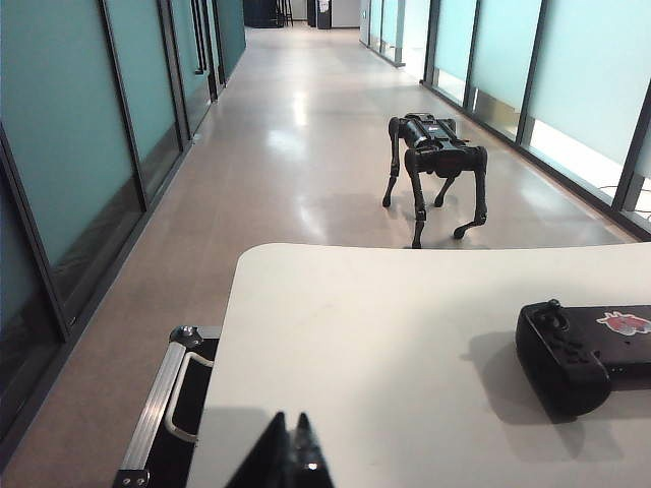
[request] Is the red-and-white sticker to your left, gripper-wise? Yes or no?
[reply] No
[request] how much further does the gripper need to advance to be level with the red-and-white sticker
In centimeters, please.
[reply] 27.7 cm
